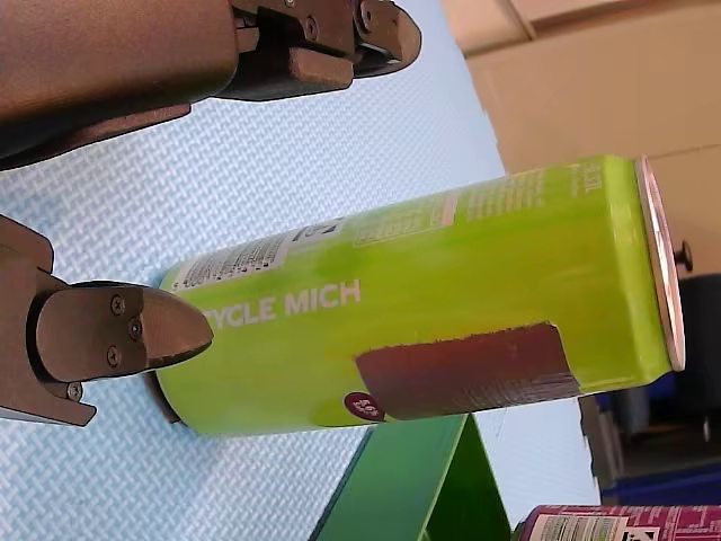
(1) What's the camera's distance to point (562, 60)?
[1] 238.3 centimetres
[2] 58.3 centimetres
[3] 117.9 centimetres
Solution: [1] 238.3 centimetres
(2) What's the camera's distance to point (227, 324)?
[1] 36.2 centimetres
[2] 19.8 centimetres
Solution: [2] 19.8 centimetres
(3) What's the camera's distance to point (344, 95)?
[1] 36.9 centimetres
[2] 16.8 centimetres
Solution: [1] 36.9 centimetres
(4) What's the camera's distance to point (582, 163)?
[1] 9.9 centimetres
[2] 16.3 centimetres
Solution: [2] 16.3 centimetres
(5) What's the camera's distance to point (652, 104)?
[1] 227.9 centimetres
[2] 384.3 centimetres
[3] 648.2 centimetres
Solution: [1] 227.9 centimetres
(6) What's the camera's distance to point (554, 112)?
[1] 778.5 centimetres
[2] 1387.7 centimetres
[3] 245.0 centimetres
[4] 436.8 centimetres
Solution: [3] 245.0 centimetres
